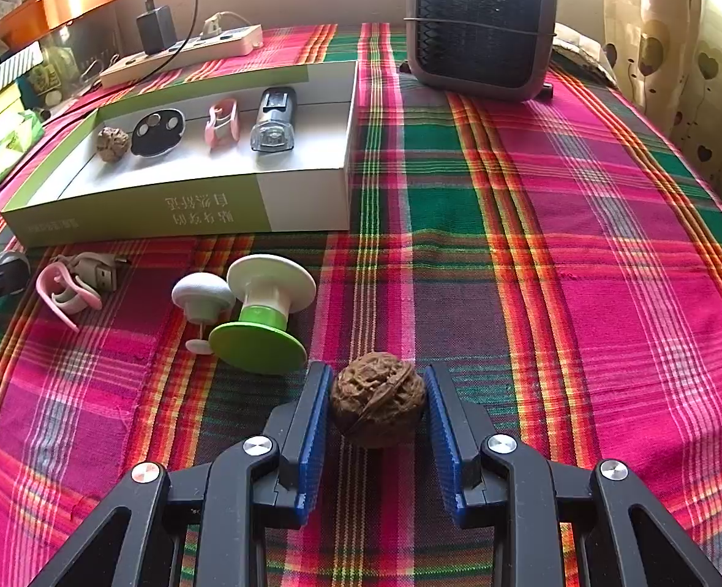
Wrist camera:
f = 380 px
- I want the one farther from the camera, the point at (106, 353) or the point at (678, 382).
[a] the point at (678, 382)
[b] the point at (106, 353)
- b
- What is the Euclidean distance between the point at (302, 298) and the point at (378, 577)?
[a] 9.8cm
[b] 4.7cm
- a
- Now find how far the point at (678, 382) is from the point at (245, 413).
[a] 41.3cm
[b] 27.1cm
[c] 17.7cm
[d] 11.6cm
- c
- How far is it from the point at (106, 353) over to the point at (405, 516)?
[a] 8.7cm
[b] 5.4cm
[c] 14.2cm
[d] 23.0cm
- c
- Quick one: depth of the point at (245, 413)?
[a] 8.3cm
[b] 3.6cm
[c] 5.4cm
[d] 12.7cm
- d
